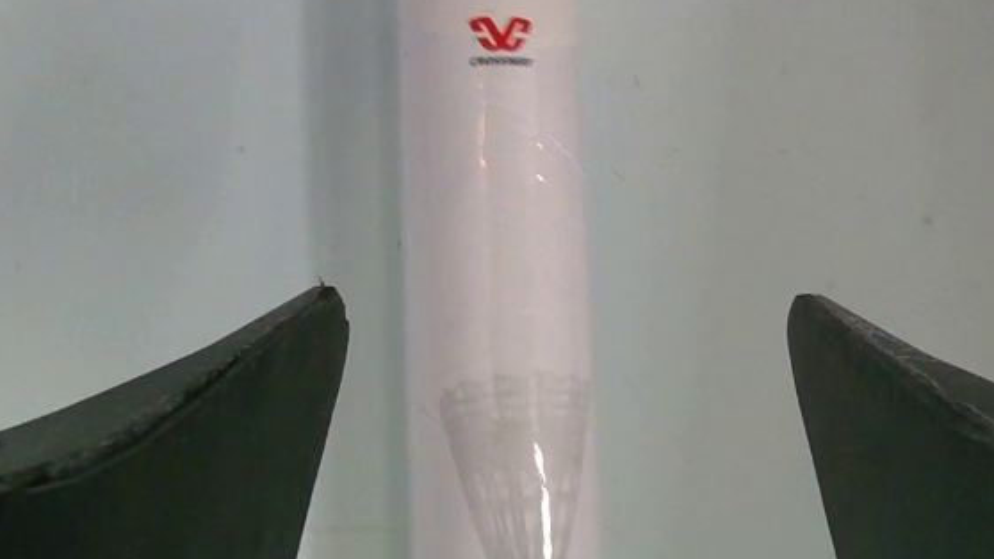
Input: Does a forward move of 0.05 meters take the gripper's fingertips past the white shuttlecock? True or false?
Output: True.
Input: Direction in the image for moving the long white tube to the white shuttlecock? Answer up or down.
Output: Down.
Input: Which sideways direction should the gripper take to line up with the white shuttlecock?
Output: Left.
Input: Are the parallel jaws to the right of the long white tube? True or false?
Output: True.
